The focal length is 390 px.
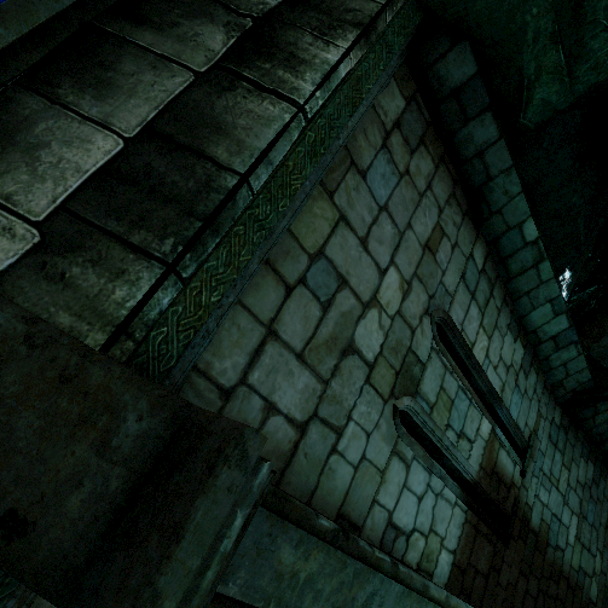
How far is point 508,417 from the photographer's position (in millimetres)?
4824

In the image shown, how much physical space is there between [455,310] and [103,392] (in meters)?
3.42

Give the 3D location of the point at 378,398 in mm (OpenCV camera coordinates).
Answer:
(595, 752, 3061)

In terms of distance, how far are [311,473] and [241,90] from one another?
2.41 meters

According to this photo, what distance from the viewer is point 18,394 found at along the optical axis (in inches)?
54.0

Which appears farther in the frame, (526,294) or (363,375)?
(526,294)

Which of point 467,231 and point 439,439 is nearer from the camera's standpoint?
point 439,439

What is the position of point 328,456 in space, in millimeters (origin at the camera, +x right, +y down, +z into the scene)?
(170, 1072, 2688)

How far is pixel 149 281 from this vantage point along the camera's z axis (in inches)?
64.9

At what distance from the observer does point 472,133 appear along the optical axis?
3789mm

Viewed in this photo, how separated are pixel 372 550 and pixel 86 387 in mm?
1701

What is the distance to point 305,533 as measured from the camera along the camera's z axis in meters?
1.77

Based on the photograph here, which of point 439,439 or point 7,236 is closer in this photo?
point 7,236

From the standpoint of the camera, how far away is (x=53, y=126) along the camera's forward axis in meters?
1.93

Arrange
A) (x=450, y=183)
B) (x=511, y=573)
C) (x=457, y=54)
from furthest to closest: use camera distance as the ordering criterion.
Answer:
1. (x=511, y=573)
2. (x=450, y=183)
3. (x=457, y=54)

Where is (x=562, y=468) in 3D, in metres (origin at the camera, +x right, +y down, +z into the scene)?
(4.12, 2.62, 6.15)

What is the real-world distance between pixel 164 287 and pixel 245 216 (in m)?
0.58

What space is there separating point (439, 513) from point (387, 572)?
1.83m

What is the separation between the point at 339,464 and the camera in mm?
2738

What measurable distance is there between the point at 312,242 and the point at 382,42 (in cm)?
155

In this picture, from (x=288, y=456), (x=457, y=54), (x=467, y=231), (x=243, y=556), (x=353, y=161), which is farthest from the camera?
(x=467, y=231)

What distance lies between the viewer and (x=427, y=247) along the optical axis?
3.63 m

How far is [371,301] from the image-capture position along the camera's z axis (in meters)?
3.03
